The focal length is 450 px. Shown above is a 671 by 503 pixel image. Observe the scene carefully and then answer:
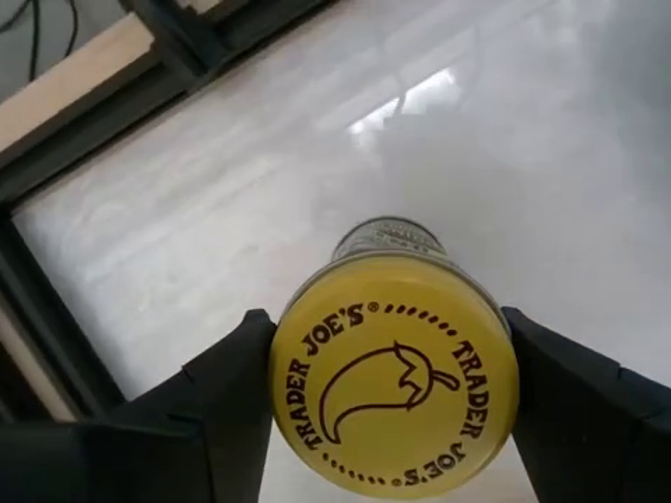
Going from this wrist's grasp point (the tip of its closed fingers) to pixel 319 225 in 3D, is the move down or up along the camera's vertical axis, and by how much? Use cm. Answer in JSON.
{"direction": "up", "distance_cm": 3.2}

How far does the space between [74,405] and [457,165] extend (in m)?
0.22

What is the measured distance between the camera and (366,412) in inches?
3.21

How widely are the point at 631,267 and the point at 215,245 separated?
0.625 ft

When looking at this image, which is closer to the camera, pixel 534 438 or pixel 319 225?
pixel 534 438

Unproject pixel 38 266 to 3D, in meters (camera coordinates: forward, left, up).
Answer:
(0.231, 0.152, -0.008)

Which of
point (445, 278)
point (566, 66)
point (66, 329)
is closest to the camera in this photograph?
point (445, 278)

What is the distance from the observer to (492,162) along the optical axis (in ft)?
0.65

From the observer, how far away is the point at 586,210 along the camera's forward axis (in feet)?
0.64

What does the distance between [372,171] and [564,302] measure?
10.7cm

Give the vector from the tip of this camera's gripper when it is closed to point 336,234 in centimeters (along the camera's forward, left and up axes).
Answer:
(10.1, 1.1, 2.8)

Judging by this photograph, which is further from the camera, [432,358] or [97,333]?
[97,333]

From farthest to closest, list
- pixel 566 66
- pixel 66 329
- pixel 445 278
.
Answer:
1. pixel 66 329
2. pixel 566 66
3. pixel 445 278

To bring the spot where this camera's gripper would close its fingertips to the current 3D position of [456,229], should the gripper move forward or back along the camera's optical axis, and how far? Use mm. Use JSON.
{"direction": "forward", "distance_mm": 95}

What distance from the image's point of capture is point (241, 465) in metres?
0.07

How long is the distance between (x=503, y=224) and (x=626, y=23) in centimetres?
9.2

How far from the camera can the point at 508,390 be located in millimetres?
79

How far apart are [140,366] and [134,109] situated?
129 millimetres

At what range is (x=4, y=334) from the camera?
228mm

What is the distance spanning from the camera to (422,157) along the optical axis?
0.20 metres

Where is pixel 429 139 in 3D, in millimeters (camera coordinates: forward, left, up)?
(197, -41, 49)

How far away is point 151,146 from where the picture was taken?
0.694 ft

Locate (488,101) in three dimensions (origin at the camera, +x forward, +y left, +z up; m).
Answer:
(0.191, -0.065, 0.064)

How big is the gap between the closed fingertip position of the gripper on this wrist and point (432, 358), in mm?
31

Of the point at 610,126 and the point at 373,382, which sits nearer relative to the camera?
the point at 373,382

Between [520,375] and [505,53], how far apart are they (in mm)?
151

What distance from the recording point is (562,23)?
0.18 m
